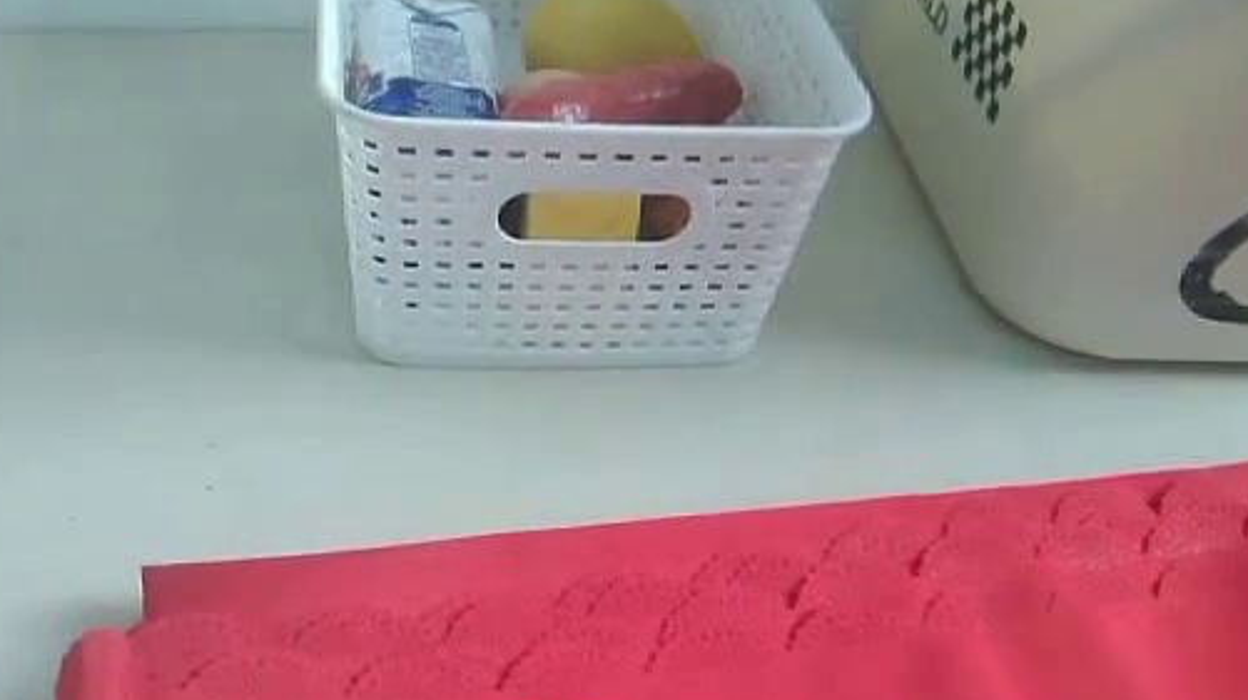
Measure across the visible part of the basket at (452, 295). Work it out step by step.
Real size ≈ 13.0 cm
Opposite edges: (340, 150), (838, 150)
Size in the image = 838 - 340 = 498 px
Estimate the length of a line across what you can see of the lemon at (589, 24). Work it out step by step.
Real size ≈ 5.7 cm
Opposite edges: (526, 24), (688, 24)
Size in the image = 688 - 526 = 162 px
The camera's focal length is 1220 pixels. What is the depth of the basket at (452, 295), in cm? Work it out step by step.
Depth = focal length · real size / size in the image = 1220 · 13.0 / 498 = 31.8 cm
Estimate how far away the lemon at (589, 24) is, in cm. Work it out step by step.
Depth = focal length · real size / size in the image = 1220 · 5.7 / 162 = 42.9 cm
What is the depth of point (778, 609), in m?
0.320
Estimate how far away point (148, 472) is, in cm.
33.2
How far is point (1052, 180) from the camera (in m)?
0.378
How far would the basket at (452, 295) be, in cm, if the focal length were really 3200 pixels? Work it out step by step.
Depth = focal length · real size / size in the image = 3200 · 13.0 / 498 = 83.5 cm
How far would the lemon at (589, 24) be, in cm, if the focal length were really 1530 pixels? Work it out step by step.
Depth = focal length · real size / size in the image = 1530 · 5.7 / 162 = 53.8 cm
